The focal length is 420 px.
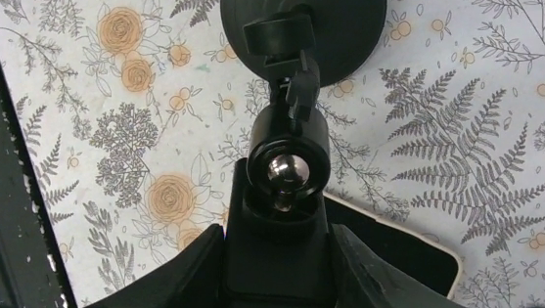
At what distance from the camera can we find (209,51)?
0.34 m

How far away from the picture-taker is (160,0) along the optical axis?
0.36m

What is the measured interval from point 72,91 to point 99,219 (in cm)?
11.1

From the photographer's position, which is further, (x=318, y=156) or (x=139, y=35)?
(x=139, y=35)

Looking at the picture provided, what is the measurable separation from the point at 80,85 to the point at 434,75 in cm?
28.6

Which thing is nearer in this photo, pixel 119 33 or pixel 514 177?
pixel 514 177

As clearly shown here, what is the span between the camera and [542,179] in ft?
0.97

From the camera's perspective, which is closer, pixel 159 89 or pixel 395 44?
pixel 395 44

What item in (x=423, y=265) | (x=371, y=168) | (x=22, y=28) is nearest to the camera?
(x=423, y=265)

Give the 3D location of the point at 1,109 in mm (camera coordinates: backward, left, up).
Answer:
(-373, 236, 39)

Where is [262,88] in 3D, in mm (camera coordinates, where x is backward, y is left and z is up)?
(-335, 7, 51)

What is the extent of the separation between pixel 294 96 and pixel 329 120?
18.6cm

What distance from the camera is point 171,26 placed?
13.88 inches

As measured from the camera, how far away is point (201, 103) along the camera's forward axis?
343 mm

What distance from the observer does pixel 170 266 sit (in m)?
0.10

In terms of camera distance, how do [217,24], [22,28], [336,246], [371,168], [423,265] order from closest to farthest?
[336,246] → [423,265] → [371,168] → [217,24] → [22,28]

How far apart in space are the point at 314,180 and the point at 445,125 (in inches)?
8.39

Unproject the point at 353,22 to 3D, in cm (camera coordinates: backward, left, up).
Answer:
(-29.7, -5.6, 9.0)

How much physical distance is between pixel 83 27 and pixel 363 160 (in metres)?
0.26

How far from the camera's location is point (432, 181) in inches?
12.11

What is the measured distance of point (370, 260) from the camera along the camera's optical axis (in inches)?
4.11

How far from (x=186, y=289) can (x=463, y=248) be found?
0.27 metres

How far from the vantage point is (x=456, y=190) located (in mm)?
304
